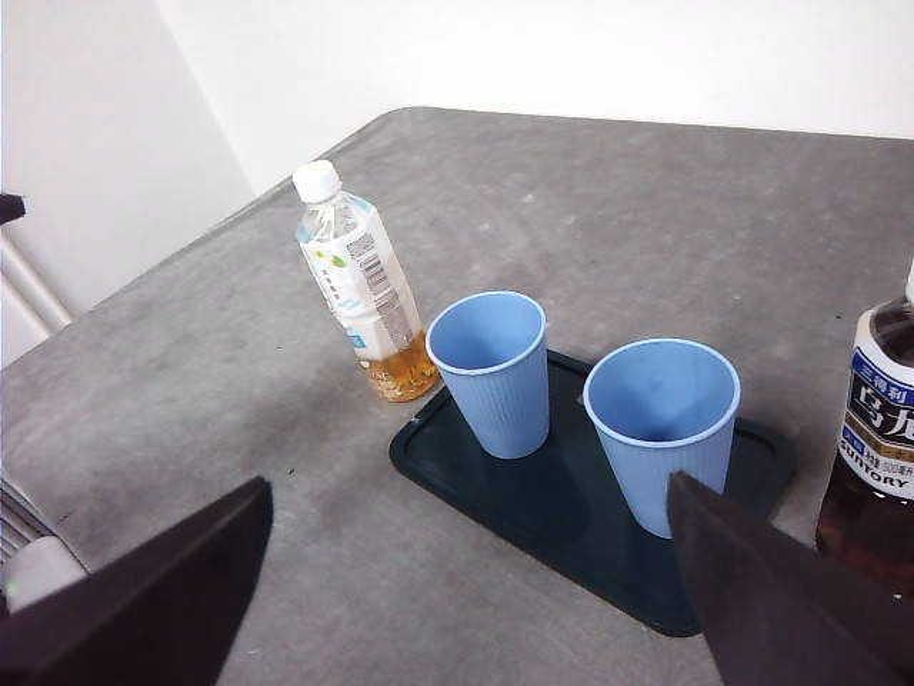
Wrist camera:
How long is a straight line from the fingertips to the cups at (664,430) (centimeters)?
32.5 cm

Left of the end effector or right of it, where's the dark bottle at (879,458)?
right

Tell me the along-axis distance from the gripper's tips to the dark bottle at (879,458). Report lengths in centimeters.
14.1 cm

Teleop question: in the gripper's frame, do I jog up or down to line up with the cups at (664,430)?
down

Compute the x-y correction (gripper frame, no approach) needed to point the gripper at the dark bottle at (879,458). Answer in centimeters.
right 17.9 cm, down 7.8 cm

